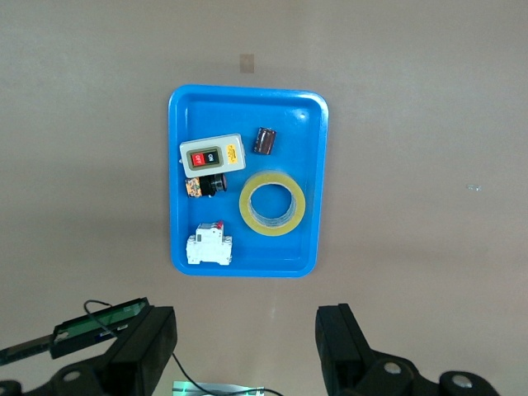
[request] Which of the blue tray at x=202, y=110 or the tape would be the wrong answer to 'which is bigger in real life?'
A: the blue tray
B: the tape
[reply] B
[request] If you could just squeeze the tape through an opening, would the blue tray at x=202, y=110 make it through that same opening?
A: no
B: yes
[reply] A
